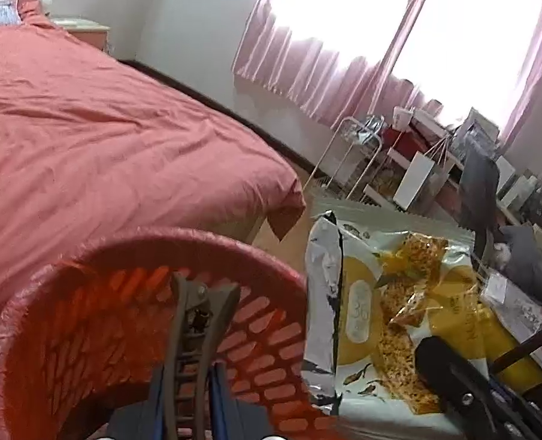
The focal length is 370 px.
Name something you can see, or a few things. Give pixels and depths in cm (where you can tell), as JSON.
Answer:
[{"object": "pink cover", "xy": [25, 138], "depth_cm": 69.4}, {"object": "brown hair clip", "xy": [196, 372]}, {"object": "snack bag", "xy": [378, 330], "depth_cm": 15.6}, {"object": "orange basket", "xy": [85, 318], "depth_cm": 24.9}]

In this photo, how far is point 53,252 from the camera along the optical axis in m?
0.494

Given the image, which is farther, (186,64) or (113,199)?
(186,64)

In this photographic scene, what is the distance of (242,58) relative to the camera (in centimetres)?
230.8

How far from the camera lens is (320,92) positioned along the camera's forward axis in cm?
210.9

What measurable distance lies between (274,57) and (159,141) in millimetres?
1588

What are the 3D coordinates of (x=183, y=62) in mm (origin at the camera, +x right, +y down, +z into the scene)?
(-598, -1224, 2586)

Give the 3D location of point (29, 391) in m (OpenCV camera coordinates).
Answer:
(-0.144, 0.100, 0.169)

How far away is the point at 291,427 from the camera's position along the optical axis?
30.1 cm

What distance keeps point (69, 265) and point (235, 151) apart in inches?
34.05

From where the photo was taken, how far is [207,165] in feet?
2.951

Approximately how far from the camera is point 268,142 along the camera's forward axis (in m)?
2.494

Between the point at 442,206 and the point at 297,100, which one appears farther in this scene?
the point at 297,100

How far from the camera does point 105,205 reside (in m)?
0.617

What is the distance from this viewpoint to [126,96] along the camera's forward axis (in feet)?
3.567

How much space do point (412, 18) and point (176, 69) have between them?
69.11 inches

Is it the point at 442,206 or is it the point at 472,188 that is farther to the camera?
the point at 442,206

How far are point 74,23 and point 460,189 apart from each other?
2.178 m
